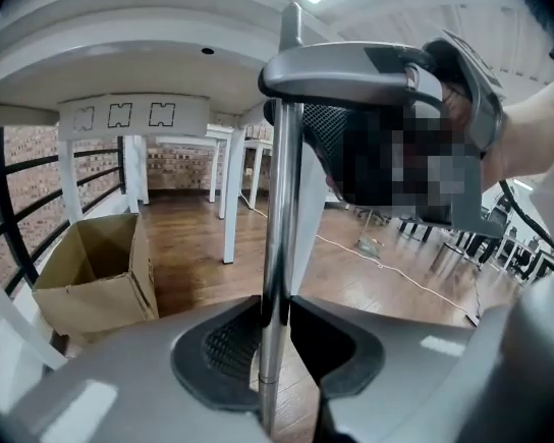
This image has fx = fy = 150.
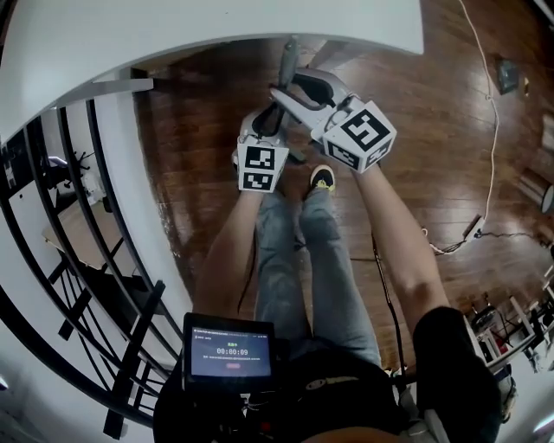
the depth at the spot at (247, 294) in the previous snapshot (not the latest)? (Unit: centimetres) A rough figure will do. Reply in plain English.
65 cm or so.
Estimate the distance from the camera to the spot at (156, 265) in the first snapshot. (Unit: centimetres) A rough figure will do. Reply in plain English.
That's 66 cm.
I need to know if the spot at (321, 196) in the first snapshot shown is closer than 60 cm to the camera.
yes
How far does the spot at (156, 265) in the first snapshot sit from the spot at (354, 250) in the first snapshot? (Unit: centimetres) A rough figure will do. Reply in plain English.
approx 142 cm
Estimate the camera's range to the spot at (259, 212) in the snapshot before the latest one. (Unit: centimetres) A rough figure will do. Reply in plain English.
Roughly 162 cm.
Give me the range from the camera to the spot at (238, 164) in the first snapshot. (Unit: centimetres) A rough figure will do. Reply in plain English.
It's about 64 cm away.
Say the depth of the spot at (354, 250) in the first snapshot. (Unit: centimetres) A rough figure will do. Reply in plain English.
It's 122 cm away.
